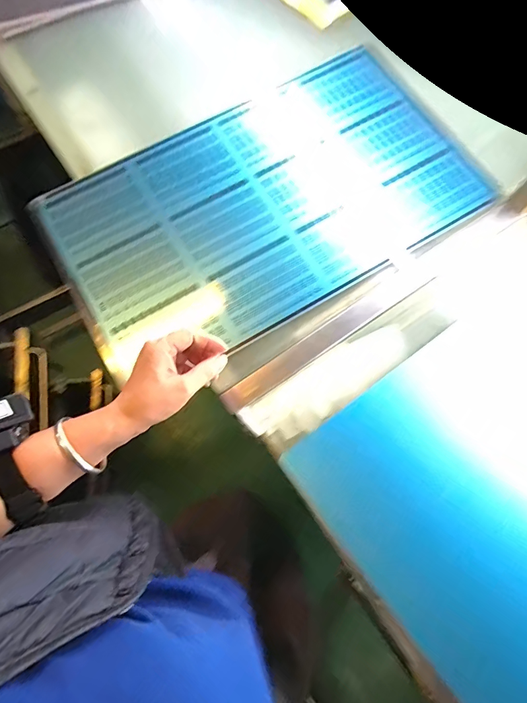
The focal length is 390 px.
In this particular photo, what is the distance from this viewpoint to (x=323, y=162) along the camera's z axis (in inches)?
23.08

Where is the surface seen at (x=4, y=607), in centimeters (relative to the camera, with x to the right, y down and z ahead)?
(-11.6, 11.5, 17.4)

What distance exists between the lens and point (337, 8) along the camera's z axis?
25.94 inches

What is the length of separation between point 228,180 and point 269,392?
318mm

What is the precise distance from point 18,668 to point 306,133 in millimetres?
667

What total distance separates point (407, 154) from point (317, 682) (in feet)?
4.291

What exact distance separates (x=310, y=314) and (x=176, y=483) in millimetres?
926

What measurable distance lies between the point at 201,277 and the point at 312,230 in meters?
0.172

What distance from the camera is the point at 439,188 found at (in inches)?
22.40

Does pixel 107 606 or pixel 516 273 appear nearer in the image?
pixel 107 606

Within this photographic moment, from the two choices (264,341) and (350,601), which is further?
(350,601)

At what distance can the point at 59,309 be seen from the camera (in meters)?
1.171

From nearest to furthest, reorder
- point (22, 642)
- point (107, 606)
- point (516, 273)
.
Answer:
point (22, 642) < point (107, 606) < point (516, 273)

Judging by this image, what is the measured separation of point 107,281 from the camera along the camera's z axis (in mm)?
531

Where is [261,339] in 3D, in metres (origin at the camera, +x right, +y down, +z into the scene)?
(-0.002, -0.015, 0.511)

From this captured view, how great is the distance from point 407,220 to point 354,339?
0.203 m

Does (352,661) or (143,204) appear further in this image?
(352,661)

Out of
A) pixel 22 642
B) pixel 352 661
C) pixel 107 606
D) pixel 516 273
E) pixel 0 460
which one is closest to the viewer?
pixel 22 642

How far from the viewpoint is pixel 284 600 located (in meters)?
0.708

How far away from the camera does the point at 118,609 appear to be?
207 mm

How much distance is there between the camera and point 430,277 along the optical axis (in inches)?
21.55

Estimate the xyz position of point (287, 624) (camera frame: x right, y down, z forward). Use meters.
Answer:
(0.042, 0.475, 0.678)

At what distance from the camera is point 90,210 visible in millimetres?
562
